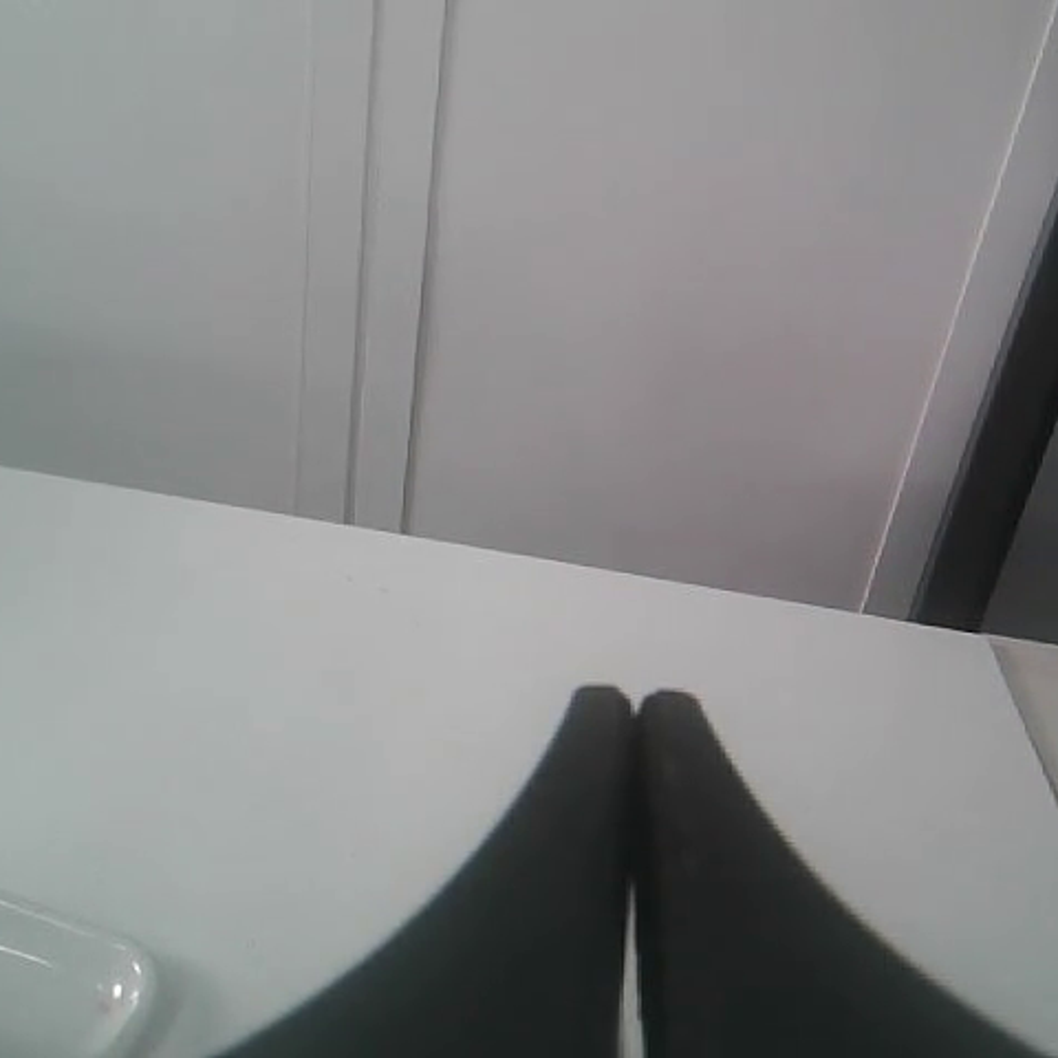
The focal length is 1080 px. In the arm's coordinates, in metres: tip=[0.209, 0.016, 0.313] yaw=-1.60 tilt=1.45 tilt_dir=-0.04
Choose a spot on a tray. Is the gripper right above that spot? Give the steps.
Tray: at (65, 970)
Going straight down, the gripper lands: below the image
Offset right in the image: about -0.185 m
Offset up in the image: about 0.206 m
Image right, in the arm's axes = (cos(yaw), sin(yaw)) = (cos(-1.60), sin(-1.60)) = (-0.029, -1.000)
Image up, in the arm's axes = (-sin(yaw), cos(yaw)) = (1.000, -0.029)
Move = offset right * image right + offset up * image up = -0.185 * (-0.029, -1.000) + 0.206 * (1.000, -0.029) = (0.211, 0.179) m
Goal = tip + move = (0.209, 0.016) + (0.211, 0.179) = (0.420, 0.195) m
Length of the move = sqrt(0.211^2 + 0.179^2) = 0.277 m
Lined up (within 0.02 m)? 0.277 >= 0.02, so no
